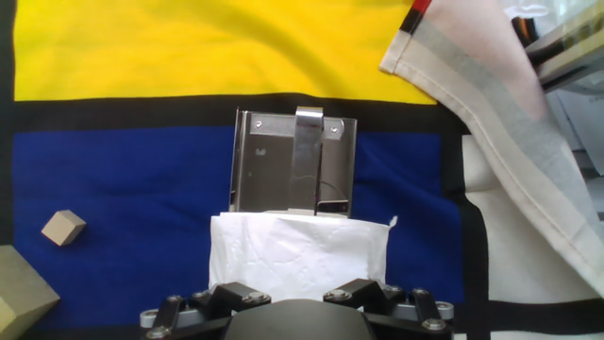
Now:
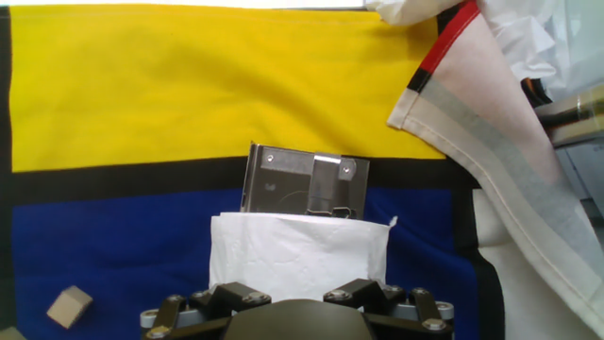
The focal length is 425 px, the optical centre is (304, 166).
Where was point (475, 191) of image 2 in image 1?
[464, 137]
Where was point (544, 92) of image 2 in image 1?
[535, 30]
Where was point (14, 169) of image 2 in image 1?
[16, 98]
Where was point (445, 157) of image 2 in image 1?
[436, 102]
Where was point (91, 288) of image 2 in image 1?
[85, 212]
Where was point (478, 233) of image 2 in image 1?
[466, 177]
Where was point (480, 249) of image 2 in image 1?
[467, 194]
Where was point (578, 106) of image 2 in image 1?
[563, 35]
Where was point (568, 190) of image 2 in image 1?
[554, 126]
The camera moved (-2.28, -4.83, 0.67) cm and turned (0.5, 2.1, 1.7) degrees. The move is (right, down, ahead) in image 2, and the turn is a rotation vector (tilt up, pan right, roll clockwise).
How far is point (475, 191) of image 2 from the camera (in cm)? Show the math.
In image 1: (464, 137)
Lens distortion: small
Corrected for the turn = (464, 137) rotated by (-0.5, -2.1, -1.7) degrees = (446, 137)
Shift in y = 137 - 191 = -54 px
Pixels from centre = 137 - 166 = -29 px
Depth = (focal length · move down - pixels from centre · move ahead) / shift = (425 · (-4.83) - (-29) · 0.67) / (-54) = (-2052.75 - (-19.43)) / (-54) = -2033.32 / (-54) = 37.7 cm
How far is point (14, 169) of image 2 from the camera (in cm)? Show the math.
In image 1: (16, 98)
Lens distortion: small
Corrected for the turn = (16, 98) rotated by (-0.5, -2.1, -1.7) degrees = (-9, 109)
Shift in y = 109 - 169 = -60 px
Pixels from centre = 109 - 166 = -57 px
Depth = (focal length · move down - pixels from centre · move ahead) / shift = (425 · (-4.83) - (-57) · 0.67) / (-60) = (-2052.75 - (-38.19)) / (-60) = -2014.56 / (-60) = 33.6 cm
